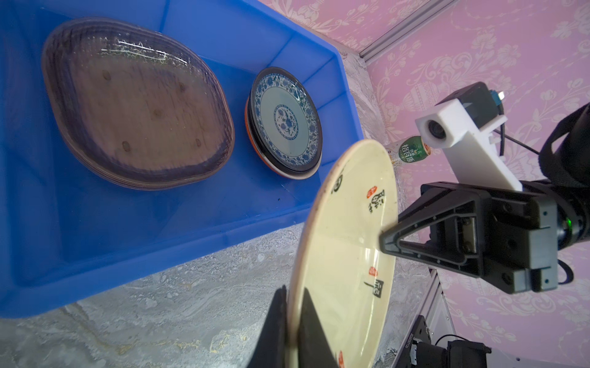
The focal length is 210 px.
<question>Toward which side of the frame must the blue-patterned plate at pixel (287,127) be moved to get to the ribbed brownish plate at pixel (140,108)? Say left or right.</question>
<answer>left</answer>
<question>If the gripper picked up the blue plastic bin at pixel (89,234), would it bring it closer to the camera or farther from the camera to place it at the blue-patterned plate at pixel (287,127)?</question>
<answer>farther</answer>
<question>The blue-patterned plate at pixel (287,127) is where the ribbed brownish plate at pixel (140,108) needs to go. Does it have to move closer to the camera or farther from the camera?</question>
<answer>farther</answer>
<question>With the blue-patterned plate at pixel (287,127) as the goal, is the required motion of the blue plastic bin at pixel (89,234) to the left or to the right in the image?</question>
<answer>right</answer>
<question>Assuming the ribbed brownish plate at pixel (140,108) stays put, should the blue plastic bin at pixel (89,234) be carried down or up in the picture to reach it?</question>
<answer>up</answer>
<question>Does the ribbed brownish plate at pixel (140,108) come in wider than 10 in?</question>
<answer>nope</answer>
<question>The blue plastic bin at pixel (89,234) is the goal: which vertical direction on screen gets the blue-patterned plate at pixel (287,127) there?</question>
<answer>down</answer>
